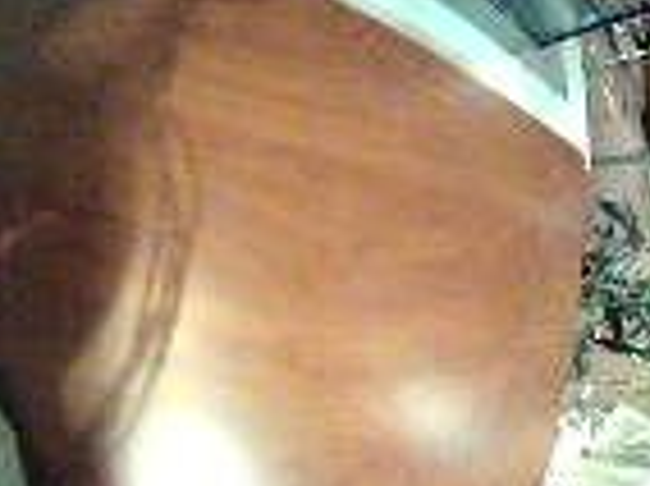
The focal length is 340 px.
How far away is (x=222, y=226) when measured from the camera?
0.690 ft

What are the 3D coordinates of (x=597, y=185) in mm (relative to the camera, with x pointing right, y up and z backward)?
(2044, 361, -2087)

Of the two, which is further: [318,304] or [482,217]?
[482,217]

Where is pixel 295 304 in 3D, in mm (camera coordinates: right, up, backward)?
(-20, -42, -237)

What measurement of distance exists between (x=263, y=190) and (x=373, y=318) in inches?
5.10

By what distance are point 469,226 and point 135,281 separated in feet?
0.92

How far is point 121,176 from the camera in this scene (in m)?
0.18

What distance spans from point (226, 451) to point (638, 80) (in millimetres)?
4873

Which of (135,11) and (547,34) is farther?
(547,34)

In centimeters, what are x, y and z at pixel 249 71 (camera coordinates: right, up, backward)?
(-5.3, 11.2, -20.8)

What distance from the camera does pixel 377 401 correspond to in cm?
27.5

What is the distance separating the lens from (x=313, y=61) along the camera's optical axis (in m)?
0.23

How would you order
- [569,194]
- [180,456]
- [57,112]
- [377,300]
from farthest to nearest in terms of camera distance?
[569,194] → [377,300] → [180,456] → [57,112]

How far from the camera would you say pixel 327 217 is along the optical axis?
24.4 centimetres

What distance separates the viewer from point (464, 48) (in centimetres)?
66.2

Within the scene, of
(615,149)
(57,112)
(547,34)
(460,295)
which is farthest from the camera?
(615,149)

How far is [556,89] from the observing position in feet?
2.87

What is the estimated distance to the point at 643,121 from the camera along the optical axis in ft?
9.16

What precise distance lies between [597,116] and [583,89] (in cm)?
169.7

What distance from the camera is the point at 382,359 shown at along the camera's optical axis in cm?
27.5

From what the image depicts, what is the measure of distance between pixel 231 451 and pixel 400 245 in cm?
19.8

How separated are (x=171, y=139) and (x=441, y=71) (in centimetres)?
24.9

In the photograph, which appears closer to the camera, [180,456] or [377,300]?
[180,456]
